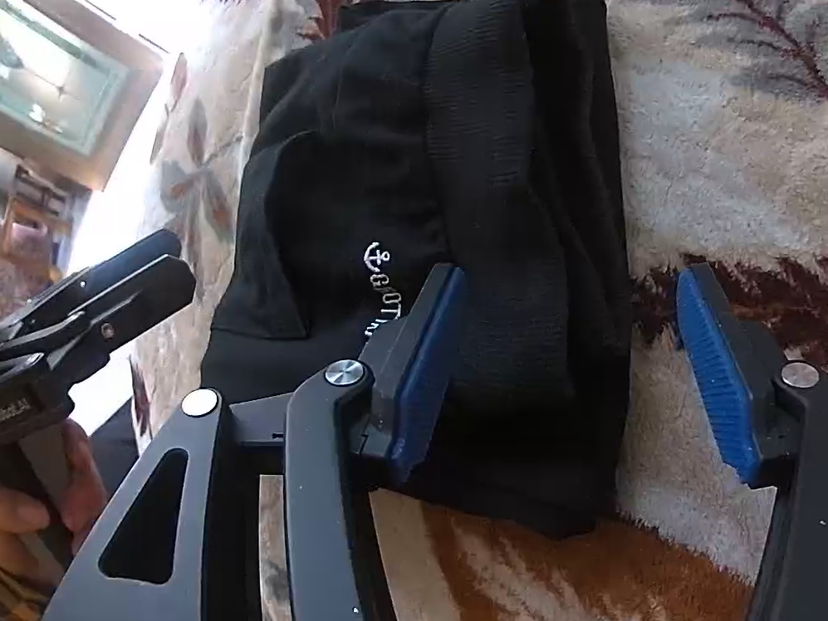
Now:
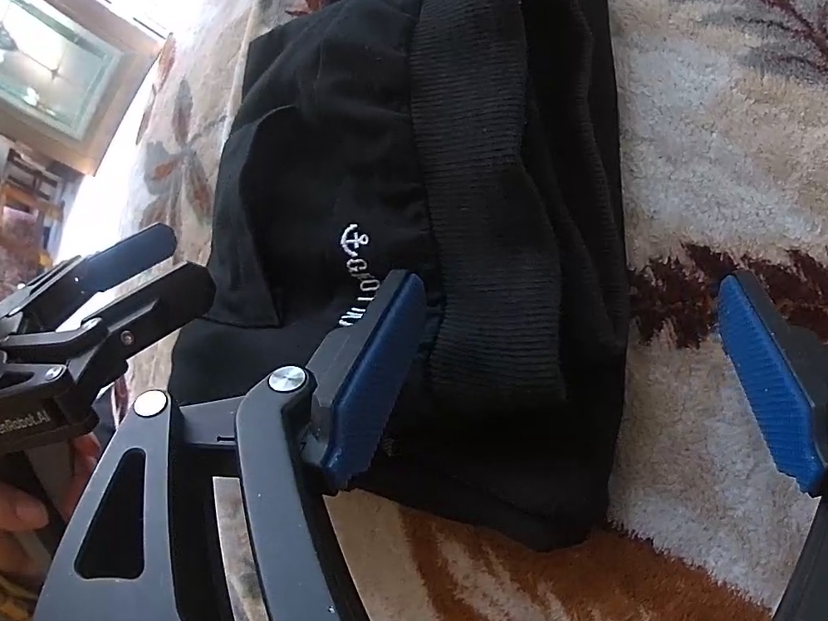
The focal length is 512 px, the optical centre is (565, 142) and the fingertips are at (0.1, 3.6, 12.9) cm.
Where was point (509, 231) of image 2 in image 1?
[518, 244]
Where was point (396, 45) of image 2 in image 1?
[410, 74]
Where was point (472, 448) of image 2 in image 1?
[489, 444]
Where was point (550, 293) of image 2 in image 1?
[557, 300]
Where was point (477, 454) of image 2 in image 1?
[493, 449]
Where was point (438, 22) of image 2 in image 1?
[449, 52]
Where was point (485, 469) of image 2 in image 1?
[502, 463]
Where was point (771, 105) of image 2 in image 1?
[761, 122]
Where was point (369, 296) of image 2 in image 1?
[391, 308]
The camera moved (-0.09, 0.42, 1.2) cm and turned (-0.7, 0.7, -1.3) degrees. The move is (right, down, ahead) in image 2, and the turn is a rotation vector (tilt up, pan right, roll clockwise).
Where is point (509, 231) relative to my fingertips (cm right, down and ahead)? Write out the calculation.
Match in image 1: (518, 244)
Lens distortion: small
With the camera's turn undone = (518, 244) rotated by (0.7, -0.7, 1.3) degrees = (510, 236)
Shift in y = 236 - 231 = 5 px, too small to triangulate
Depth: about 12.7 cm
Right of the camera = (x - centre x) * depth / focal length = (509 - 565) * 12.7 / 512 = -1.4 cm
Down from the camera = (y - centre y) * depth / focal length = (231 - 142) * 12.7 / 512 = 2.2 cm
Offset = (right, down, depth) - fingertips = (-1.4, 2.2, 12.7) - (0.1, 3.6, 12.9) = (-1.5, -1.4, -0.2) cm
If I closed now, would that point be between the fingertips? maybe
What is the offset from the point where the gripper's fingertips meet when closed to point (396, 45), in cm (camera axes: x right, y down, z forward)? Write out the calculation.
Match in image 1: (410, 74)
Lens distortion: too large to triangulate
Depth: about 14.6 cm
Right of the camera: about -5.1 cm
Down from the camera: about -2.9 cm
Offset = (right, down, depth) - fingertips = (-5.1, -2.9, 14.6) - (0.1, 3.6, 12.9) = (-5.2, -6.5, 1.7) cm
If I closed now, would that point be between the fingertips? no
